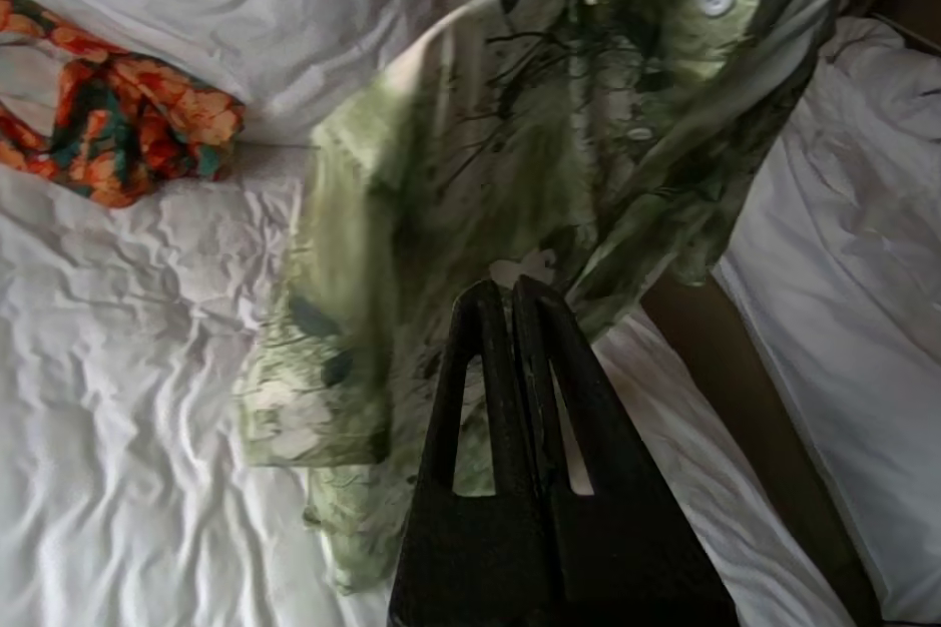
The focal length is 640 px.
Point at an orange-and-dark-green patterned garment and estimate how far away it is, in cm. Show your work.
Location: (79, 119)
Endpoints: (29, 173), (88, 32)
Apparent size = √((88 - 29)² + (173 - 32)²) = 153 px
Actual size ≈ 21.0 cm
Depth = focal length · actual size / apparent size = 640 · 21.0 / 153 = 87.8 cm
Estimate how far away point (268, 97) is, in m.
0.967
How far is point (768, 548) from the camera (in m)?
0.828
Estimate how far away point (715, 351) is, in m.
1.603
